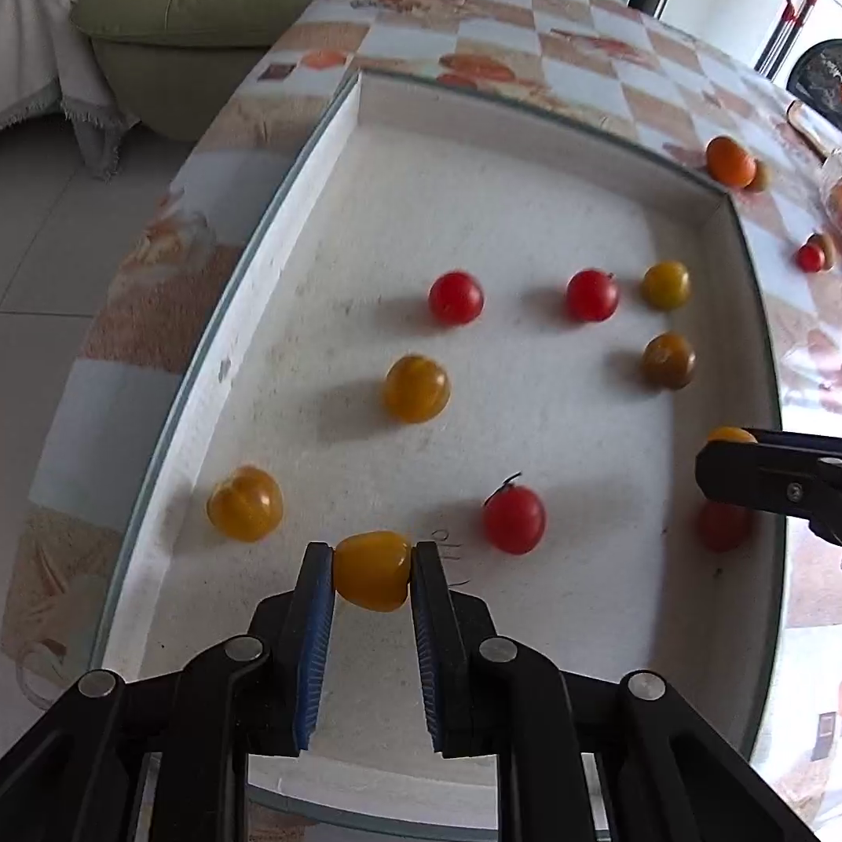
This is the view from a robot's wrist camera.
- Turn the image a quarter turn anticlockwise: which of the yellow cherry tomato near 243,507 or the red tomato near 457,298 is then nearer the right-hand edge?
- the yellow cherry tomato
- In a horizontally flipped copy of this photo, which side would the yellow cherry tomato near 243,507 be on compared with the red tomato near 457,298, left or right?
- right
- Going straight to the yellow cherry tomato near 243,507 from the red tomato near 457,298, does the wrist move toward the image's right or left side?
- left
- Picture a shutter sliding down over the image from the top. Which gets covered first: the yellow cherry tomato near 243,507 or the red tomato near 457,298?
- the red tomato
